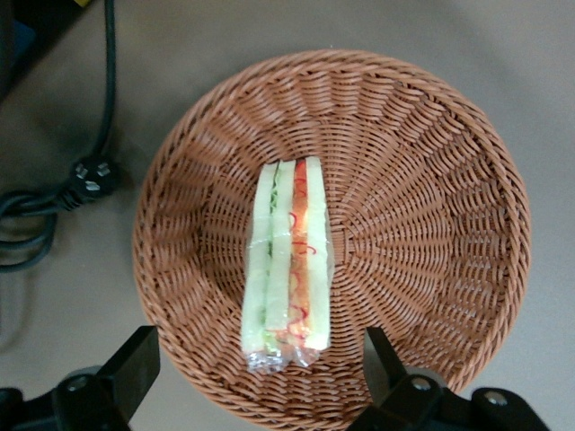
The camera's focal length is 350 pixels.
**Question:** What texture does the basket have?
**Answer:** The basket has a woven wicker texture.

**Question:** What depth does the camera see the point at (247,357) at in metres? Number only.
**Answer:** 0.188

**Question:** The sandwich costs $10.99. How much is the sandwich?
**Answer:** The sandwich costs $10.99.

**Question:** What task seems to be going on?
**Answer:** Picking or placing a sandwich

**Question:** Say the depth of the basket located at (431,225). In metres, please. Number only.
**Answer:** 0.293

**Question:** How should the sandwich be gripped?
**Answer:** Gently, without squashing it

